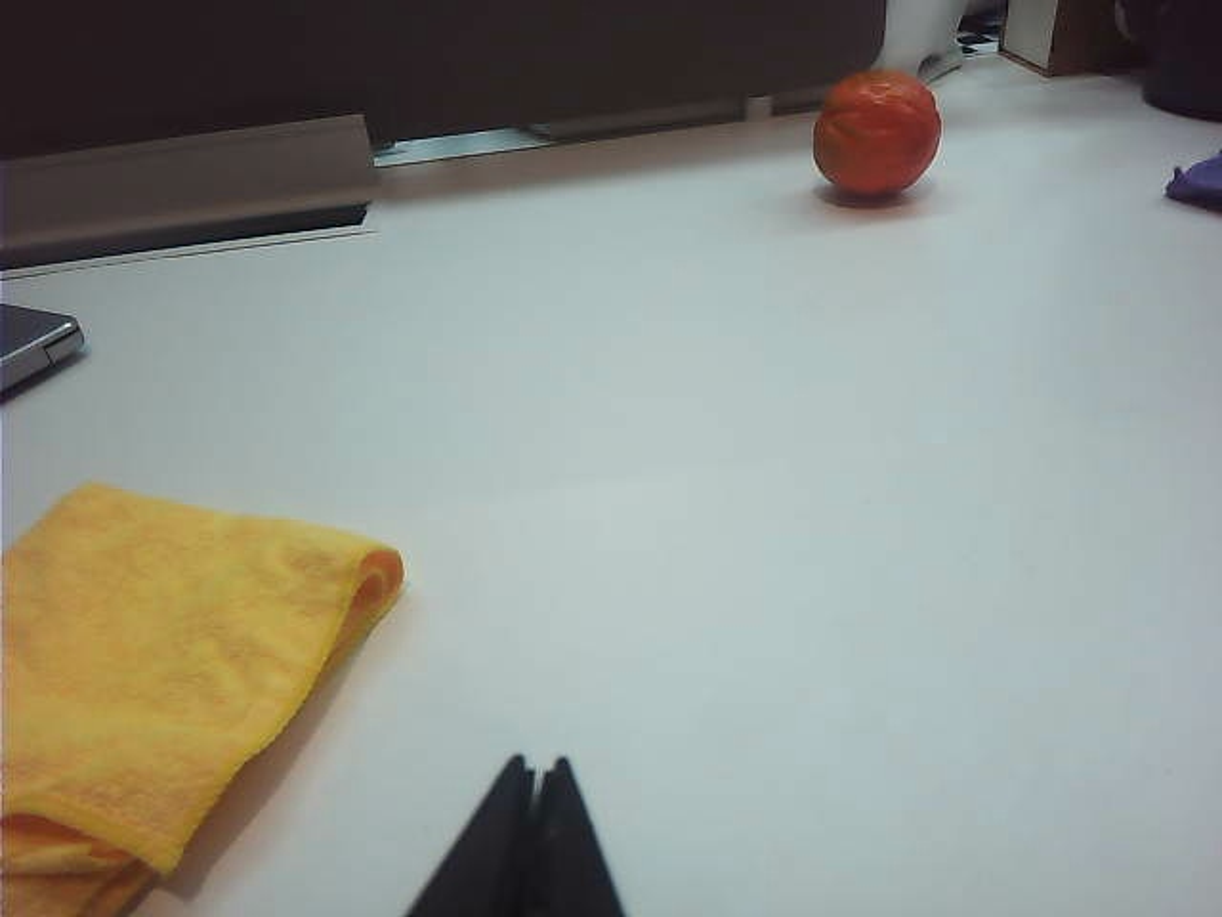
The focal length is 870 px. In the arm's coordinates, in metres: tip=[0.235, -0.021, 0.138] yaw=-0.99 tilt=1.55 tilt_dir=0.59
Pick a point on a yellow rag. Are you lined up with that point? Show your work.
Yellow rag: at (172, 629)
Where the gripper would land if it went straight down: below the image
Error right in the image ≈ -0.151 m
Error up in the image ≈ 0.144 m
Image right, in the arm's axes = (cos(yaw), sin(yaw)) = (cos(-0.99), sin(-0.99)) = (0.549, -0.836)
Image up, in the arm's axes = (-sin(yaw), cos(yaw)) = (0.836, 0.549)
Move = error right * image right + error up * image up = -0.151 * (0.549, -0.836) + 0.144 * (0.836, 0.549) = (0.037, 0.205) m
Goal = tip + move = (0.235, -0.021) + (0.037, 0.205) = (0.272, 0.184) m
Length of the move = sqrt(0.037^2 + 0.205^2) = 0.208 m
Lined up (within 0.02 m)? 0.208 >= 0.02, so no
